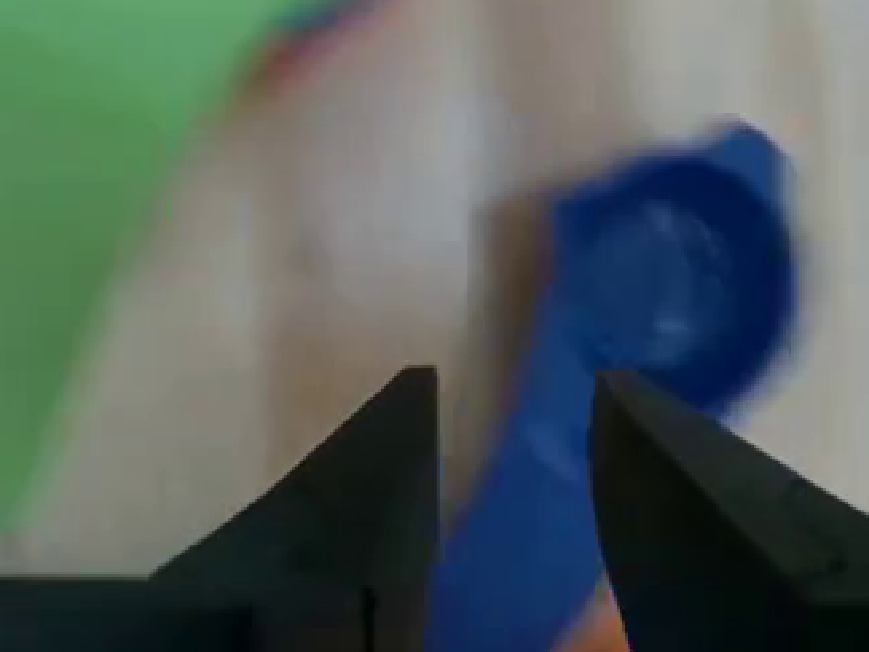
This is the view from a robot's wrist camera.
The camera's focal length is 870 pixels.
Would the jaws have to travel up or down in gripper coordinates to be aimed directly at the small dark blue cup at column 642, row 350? Down.
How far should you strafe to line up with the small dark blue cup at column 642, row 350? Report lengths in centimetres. 3.0 cm to the right.
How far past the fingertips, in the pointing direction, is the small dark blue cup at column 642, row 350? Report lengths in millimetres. Approx. 57 mm.
